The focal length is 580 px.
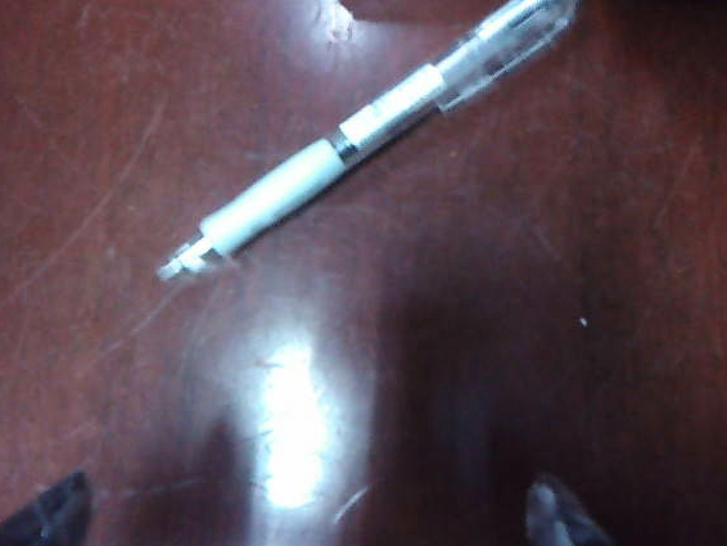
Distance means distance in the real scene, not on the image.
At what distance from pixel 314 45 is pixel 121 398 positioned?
0.363ft

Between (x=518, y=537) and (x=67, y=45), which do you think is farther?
(x=67, y=45)

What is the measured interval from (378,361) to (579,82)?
9.4cm

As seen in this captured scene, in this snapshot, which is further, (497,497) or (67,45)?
(67,45)

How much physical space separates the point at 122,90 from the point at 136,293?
5.9cm

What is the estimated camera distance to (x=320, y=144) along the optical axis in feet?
0.49

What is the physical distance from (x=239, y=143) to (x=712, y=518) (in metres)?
0.15

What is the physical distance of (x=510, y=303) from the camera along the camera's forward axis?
0.15m

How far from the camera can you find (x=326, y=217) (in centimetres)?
15.9

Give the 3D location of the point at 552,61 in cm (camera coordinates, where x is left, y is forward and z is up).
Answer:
(-5.2, 16.1, 5.9)

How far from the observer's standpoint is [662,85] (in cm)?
15.8

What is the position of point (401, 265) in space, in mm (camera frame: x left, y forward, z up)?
(-10, 155, 2)

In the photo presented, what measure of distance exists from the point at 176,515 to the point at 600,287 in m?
0.12

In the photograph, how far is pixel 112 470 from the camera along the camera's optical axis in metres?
0.15

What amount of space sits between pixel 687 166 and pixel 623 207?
2.0cm

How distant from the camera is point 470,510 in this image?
14.5cm

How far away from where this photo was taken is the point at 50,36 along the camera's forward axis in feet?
0.57

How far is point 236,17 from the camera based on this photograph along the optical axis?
0.557ft

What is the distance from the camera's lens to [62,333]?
0.521 feet

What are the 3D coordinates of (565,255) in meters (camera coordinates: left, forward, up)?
(-0.053, 0.153, 0.005)
